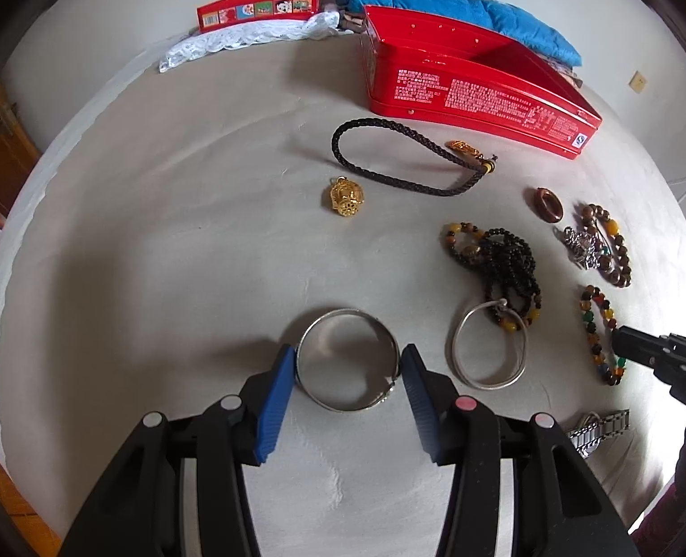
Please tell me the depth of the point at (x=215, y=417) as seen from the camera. 68 millimeters
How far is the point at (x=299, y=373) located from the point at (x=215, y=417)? 55 millimeters
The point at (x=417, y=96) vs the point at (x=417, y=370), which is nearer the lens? The point at (x=417, y=370)
